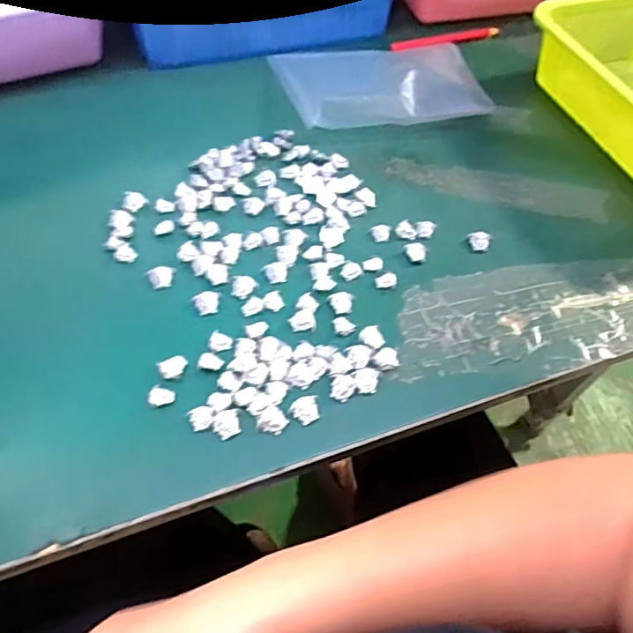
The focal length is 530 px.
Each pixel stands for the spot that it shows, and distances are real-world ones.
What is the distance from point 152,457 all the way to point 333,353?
13.2 centimetres

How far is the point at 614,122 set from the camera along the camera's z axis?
477mm

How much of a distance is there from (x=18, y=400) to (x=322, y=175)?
0.291m

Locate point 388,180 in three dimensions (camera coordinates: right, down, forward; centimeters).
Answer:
(6.4, -12.1, 47.4)

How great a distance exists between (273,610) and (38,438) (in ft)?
0.621

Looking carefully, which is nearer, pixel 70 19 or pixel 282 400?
pixel 282 400

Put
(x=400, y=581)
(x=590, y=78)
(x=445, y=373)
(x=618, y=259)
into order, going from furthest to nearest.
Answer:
(x=590, y=78)
(x=618, y=259)
(x=445, y=373)
(x=400, y=581)

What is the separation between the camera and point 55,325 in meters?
0.370

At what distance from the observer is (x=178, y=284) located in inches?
15.45

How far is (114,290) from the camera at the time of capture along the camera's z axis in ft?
1.273

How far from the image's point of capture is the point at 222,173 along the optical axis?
458 mm

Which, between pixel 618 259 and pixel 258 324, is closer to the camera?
pixel 258 324

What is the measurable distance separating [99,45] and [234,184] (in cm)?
23.1

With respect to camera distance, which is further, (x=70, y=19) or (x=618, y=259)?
(x=70, y=19)

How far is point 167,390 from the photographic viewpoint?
34.0cm

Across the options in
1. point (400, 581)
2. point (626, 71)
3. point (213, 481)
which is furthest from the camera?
point (626, 71)

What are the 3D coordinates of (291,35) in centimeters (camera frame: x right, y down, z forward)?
(-2.7, -30.0, 57.1)

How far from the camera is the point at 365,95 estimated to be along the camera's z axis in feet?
1.653

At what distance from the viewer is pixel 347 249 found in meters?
0.420

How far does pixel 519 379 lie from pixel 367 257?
14.3cm

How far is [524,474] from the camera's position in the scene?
0.264m

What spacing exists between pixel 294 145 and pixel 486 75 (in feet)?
0.825

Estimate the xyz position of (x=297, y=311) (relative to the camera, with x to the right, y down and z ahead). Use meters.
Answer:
(-0.014, -0.003, 0.382)
